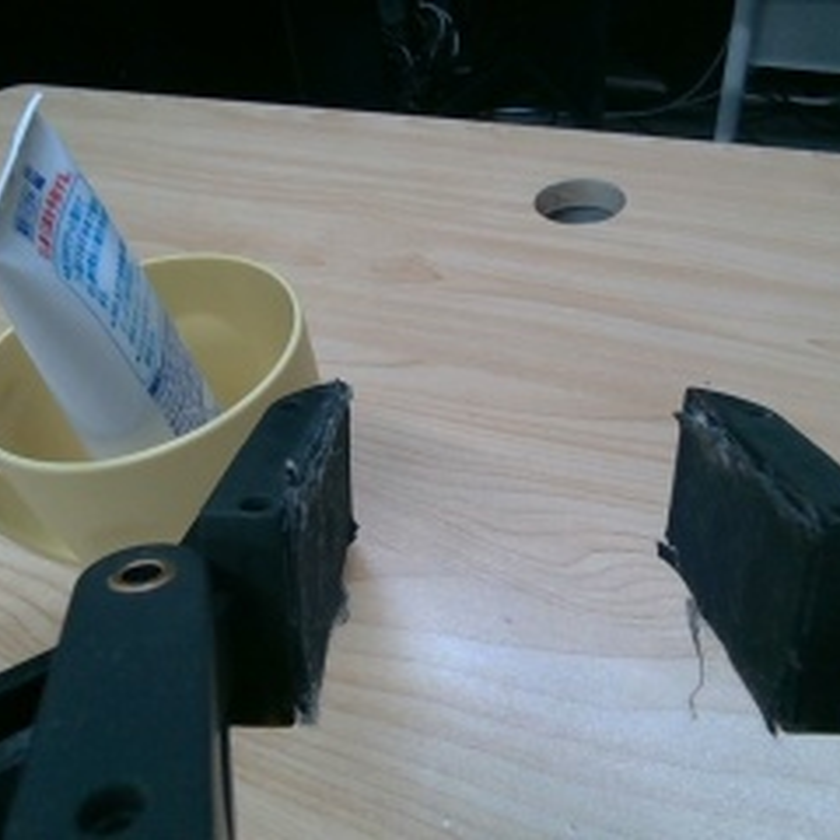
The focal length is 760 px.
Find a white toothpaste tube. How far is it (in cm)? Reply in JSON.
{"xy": [92, 323], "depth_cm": 15.2}
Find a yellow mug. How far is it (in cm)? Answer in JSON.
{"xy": [78, 505], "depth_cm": 17.5}
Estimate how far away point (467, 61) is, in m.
1.796
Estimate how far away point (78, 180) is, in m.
0.169
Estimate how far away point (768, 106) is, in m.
1.830
